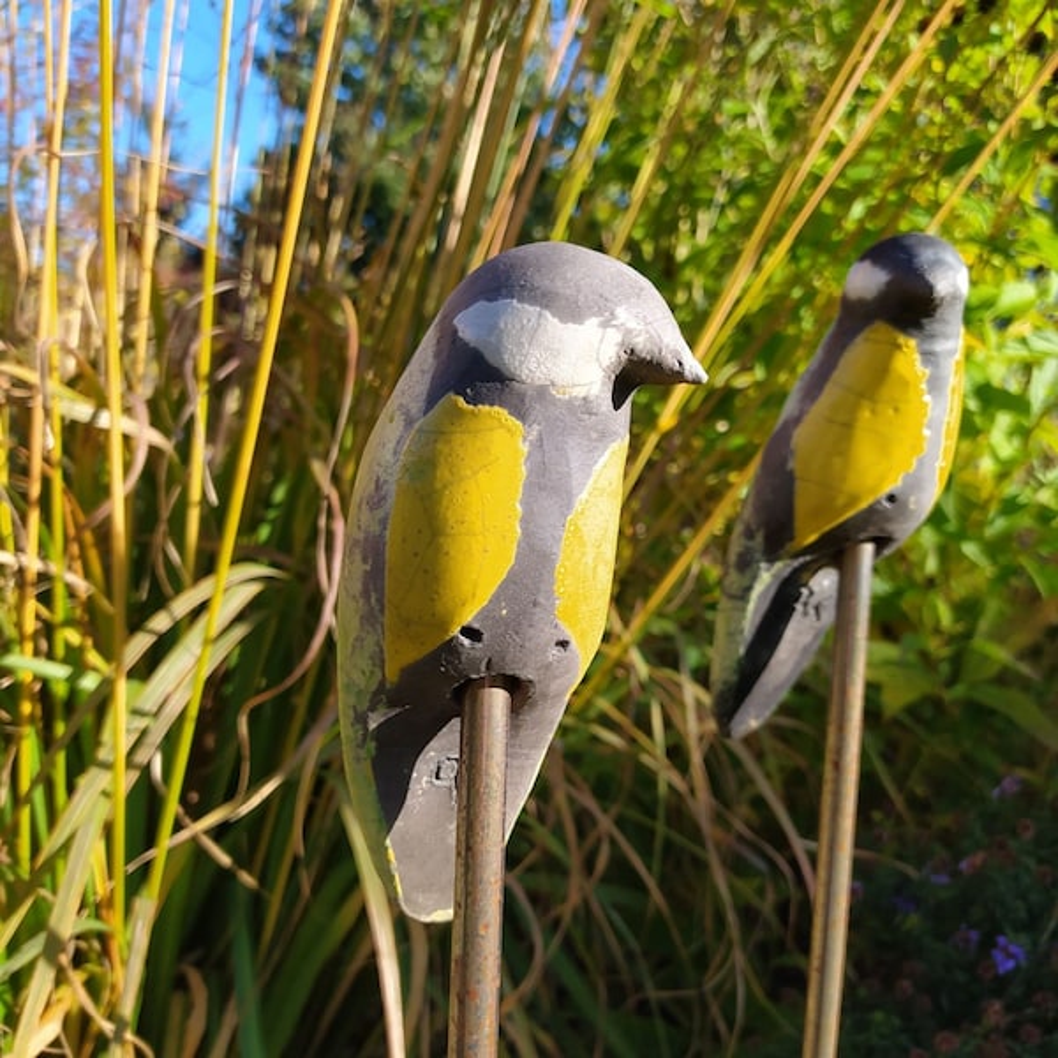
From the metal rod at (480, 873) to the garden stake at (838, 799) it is 14.8 centimetres.
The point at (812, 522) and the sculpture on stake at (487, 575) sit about 14.5 centimetres from each other.
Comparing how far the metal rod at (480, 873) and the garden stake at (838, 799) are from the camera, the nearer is the metal rod.
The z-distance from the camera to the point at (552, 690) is 34.9 centimetres.
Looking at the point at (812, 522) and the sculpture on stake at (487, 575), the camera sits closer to the sculpture on stake at (487, 575).
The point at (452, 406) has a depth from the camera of 32.2 centimetres.
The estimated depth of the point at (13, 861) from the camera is 53.3 centimetres.
